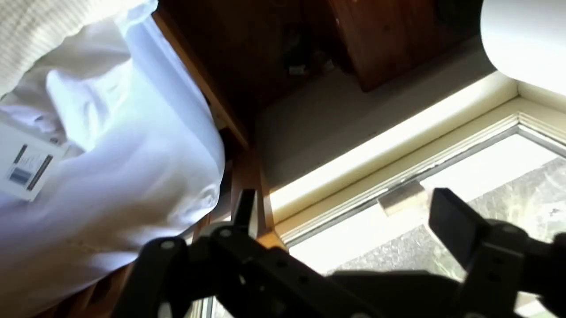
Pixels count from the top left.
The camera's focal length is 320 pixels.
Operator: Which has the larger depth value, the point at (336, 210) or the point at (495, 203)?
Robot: The point at (336, 210)
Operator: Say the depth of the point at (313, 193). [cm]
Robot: Around 78 centimetres
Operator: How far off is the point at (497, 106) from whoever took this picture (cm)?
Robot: Around 72 centimetres
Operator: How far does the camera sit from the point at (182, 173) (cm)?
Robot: Around 62 centimetres
